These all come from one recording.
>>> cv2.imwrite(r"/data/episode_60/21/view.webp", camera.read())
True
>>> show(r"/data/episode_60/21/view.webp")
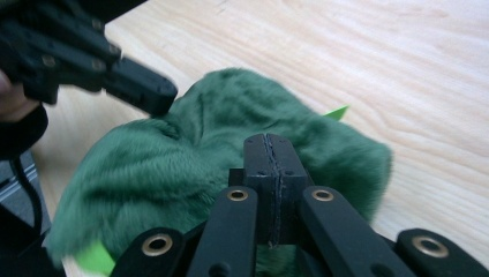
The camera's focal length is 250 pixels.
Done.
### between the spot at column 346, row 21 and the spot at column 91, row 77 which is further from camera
the spot at column 346, row 21

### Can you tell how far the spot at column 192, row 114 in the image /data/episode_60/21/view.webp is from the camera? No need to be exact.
18 cm

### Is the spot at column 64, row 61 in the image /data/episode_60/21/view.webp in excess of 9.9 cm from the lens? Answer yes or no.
yes

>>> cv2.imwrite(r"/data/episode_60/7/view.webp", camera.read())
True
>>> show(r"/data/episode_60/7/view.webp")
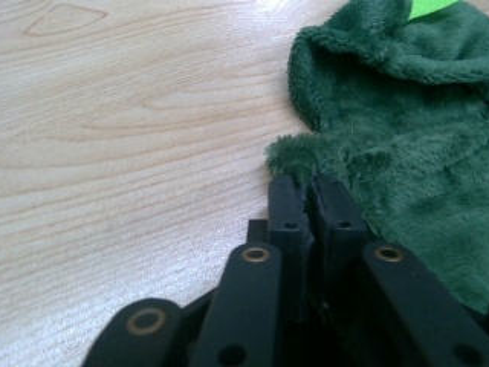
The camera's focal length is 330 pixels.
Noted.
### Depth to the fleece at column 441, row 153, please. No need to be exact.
9 cm

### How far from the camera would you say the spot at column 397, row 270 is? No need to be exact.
6 cm

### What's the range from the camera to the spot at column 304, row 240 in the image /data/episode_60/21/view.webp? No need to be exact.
7 cm

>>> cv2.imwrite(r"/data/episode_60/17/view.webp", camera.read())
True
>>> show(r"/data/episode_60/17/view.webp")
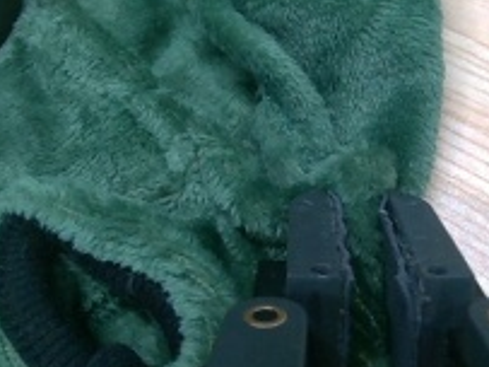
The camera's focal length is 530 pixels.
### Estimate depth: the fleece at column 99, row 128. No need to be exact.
11 cm

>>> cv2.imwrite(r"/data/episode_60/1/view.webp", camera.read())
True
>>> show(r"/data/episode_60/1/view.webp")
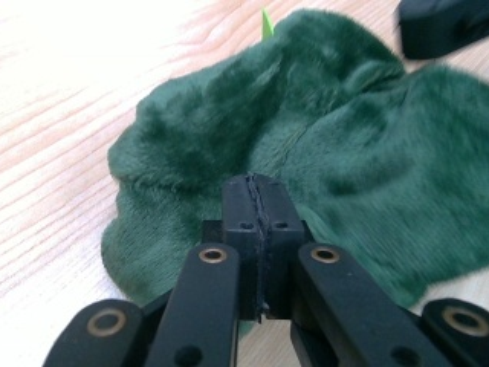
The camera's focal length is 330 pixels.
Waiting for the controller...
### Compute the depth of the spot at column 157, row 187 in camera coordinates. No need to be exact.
12 cm

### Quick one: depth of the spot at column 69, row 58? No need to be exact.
20 cm

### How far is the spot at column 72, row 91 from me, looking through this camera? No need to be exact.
19 cm

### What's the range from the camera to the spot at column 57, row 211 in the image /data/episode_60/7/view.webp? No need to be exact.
11 cm

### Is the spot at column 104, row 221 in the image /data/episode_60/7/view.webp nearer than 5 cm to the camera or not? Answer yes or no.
no

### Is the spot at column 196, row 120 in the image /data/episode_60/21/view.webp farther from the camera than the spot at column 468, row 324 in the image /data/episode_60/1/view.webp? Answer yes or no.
yes

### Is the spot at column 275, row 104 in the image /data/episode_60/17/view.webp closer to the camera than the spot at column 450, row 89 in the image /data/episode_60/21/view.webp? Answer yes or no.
yes

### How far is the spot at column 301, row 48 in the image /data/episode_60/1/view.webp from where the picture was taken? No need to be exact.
16 cm

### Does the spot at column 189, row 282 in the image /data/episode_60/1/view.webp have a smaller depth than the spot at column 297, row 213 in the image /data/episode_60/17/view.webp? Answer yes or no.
yes

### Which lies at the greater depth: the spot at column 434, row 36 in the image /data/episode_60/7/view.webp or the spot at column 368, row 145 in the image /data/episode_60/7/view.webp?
the spot at column 434, row 36 in the image /data/episode_60/7/view.webp

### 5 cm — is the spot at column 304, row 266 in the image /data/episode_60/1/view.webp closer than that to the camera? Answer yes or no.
no

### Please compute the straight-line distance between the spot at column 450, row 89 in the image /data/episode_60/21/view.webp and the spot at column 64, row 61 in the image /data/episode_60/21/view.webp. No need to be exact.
28 cm

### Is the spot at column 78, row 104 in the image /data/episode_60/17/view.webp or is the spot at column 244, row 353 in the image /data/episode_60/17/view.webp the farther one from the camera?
the spot at column 78, row 104 in the image /data/episode_60/17/view.webp

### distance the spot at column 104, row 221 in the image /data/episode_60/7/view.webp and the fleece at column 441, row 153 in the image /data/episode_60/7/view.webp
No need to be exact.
11 cm

